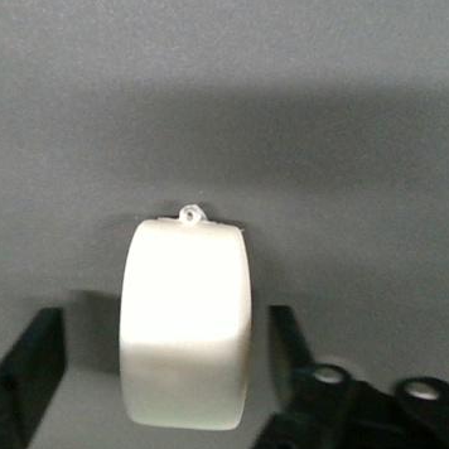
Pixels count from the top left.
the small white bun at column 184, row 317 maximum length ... 2.6 inches
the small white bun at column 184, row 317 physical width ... 1.5 inches
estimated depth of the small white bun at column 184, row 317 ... 5.3 inches
